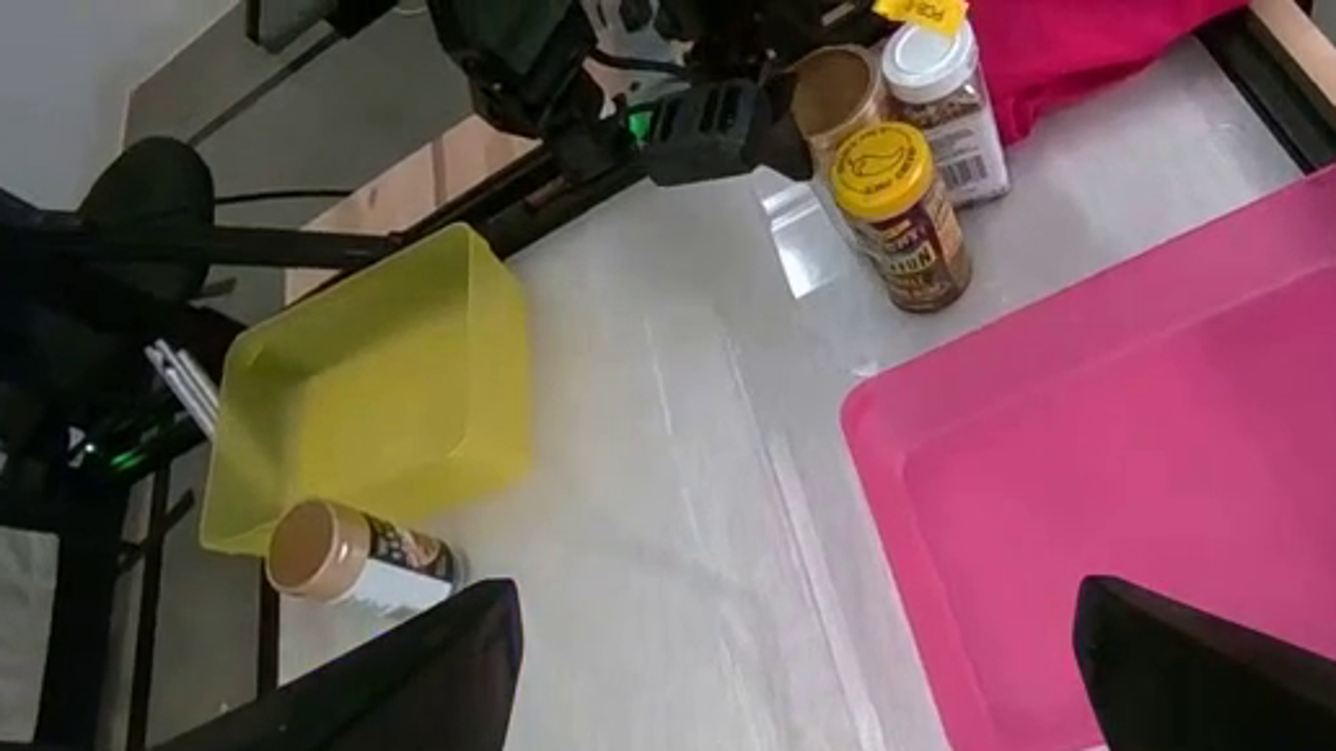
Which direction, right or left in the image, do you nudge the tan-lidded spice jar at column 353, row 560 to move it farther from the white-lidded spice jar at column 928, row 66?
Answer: Left.
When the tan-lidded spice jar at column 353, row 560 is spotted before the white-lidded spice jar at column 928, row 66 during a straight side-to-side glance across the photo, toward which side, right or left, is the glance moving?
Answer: Right.
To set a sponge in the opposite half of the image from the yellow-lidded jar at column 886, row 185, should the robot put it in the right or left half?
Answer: Left.
